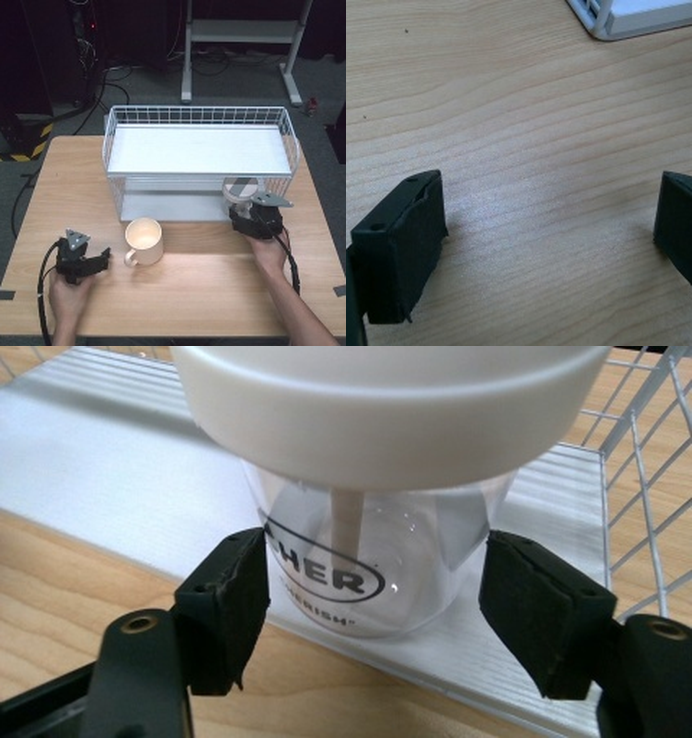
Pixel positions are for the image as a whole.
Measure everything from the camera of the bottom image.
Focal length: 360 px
depth of point column 41, row 443 relative to point column 21, row 666, how much more
Around 2.6 in

For this image, is point column 151, row 593 less than 3.1 in away from the camera?
No

How far away from the viewer does point column 601, row 469 sit?
Around 7.3 in

I'd like to know the distance between point column 151, row 593 and point column 21, row 666.
Around 2.1 in

How far apart are point column 508, row 629 and point column 41, row 443 in real space, point to point?
Around 10.4 in

Is point column 110, row 446 set back farther from the camera than point column 508, row 629?
Yes

the depth at point column 637, row 381?
Around 10.4 in

